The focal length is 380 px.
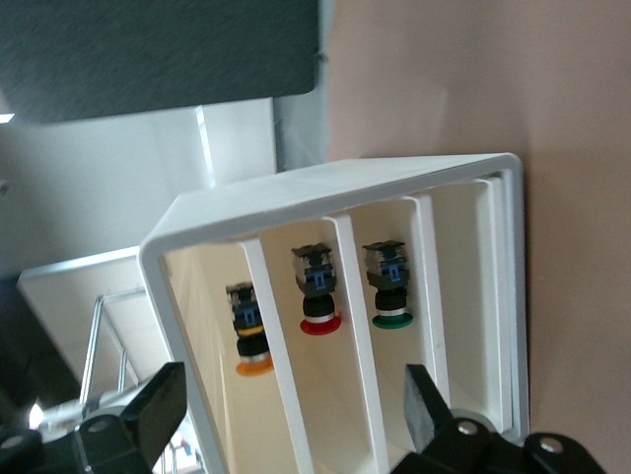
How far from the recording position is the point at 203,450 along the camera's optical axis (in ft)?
0.897

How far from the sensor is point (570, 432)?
32.0cm

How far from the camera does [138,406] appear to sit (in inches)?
4.63

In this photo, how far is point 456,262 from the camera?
14.59 inches

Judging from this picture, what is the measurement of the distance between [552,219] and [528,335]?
113mm

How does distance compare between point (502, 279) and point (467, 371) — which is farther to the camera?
point (467, 371)

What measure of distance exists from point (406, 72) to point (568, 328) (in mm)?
316

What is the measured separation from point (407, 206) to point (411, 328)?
0.124 m

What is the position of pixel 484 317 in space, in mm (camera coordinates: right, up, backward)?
(158, -73, -363)

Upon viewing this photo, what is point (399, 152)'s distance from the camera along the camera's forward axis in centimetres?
49.6

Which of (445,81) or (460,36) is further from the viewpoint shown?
(445,81)

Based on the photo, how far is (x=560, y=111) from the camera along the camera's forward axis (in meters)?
0.269

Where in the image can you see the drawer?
[207, 326]

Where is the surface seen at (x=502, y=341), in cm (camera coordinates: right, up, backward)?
(16.7, -9.1, -34.5)

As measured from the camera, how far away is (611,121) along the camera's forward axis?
23.8cm

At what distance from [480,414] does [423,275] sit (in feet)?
0.610

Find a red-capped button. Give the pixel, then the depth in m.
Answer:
(318,291), 0.339 m

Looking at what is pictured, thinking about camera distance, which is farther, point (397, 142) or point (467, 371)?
point (397, 142)

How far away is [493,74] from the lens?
321 mm
